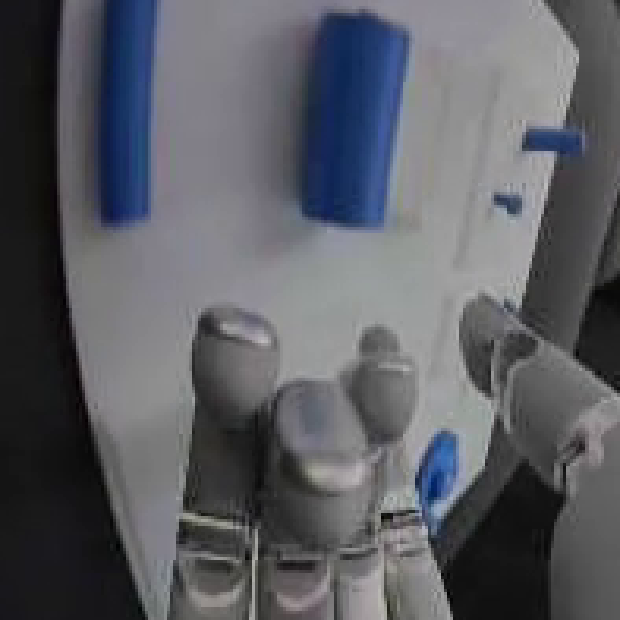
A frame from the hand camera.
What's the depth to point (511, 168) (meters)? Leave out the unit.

0.278

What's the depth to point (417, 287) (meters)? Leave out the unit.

0.242

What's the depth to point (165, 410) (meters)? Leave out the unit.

0.150

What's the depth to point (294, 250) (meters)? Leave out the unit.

0.174

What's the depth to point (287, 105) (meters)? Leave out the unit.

0.153

